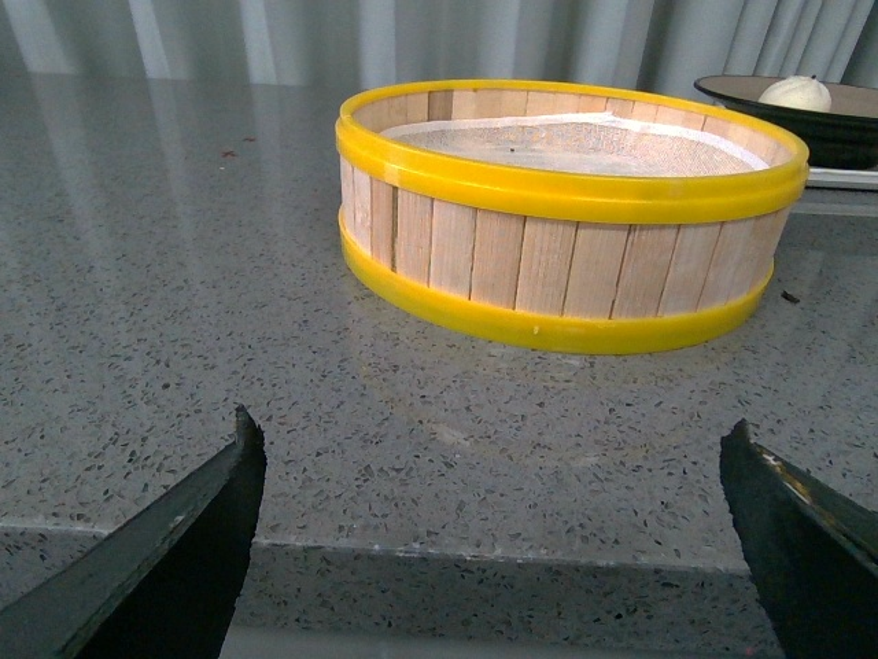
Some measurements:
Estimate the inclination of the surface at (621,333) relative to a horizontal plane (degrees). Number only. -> 88
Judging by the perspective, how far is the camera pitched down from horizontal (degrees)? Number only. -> 32
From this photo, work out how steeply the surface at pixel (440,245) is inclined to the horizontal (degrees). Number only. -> 89
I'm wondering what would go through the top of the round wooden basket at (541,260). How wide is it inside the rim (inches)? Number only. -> 8.5
